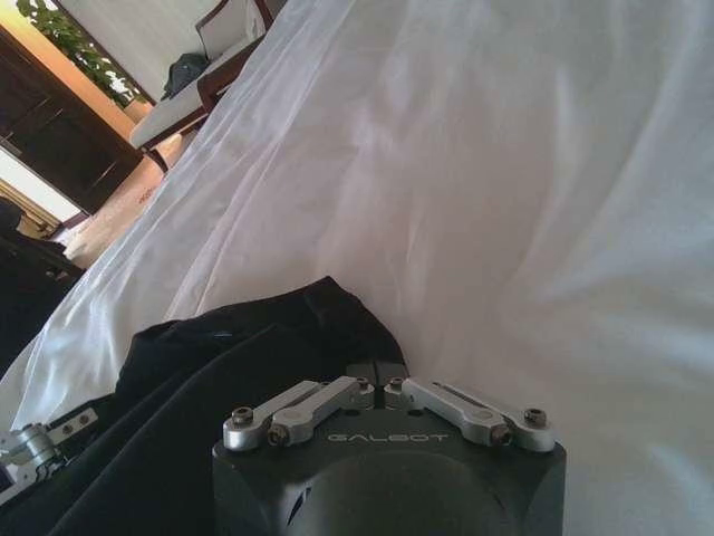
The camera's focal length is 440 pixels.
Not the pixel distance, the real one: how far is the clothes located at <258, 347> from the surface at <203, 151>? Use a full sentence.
Taking depth into account, the clothes located at <258, 347> and the surface at <203, 151> are 52.3 cm apart.

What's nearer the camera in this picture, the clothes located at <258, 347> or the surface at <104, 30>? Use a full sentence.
Of the clothes located at <258, 347> and the surface at <104, 30>, the lower depth value goes to the clothes located at <258, 347>.

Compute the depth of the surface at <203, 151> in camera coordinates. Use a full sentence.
Looking through the camera, the surface at <203, 151> is about 67.7 cm away.

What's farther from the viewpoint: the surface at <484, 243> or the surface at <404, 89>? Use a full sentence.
For the surface at <484, 243> versus the surface at <404, 89>, the deeper object is the surface at <404, 89>.

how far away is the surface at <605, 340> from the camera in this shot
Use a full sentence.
The camera is separated from the surface at <605, 340> by 16.4 cm.

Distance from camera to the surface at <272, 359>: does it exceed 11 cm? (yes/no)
yes

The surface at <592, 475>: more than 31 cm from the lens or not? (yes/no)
no

